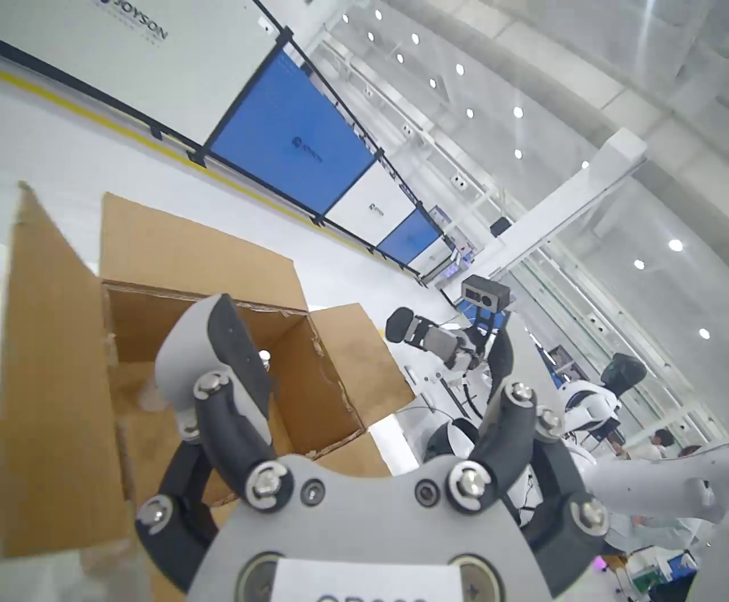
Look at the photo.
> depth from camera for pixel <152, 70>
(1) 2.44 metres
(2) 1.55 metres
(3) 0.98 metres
2
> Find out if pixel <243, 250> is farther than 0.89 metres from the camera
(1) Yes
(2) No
2
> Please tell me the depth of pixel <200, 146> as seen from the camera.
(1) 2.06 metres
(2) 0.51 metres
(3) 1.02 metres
1
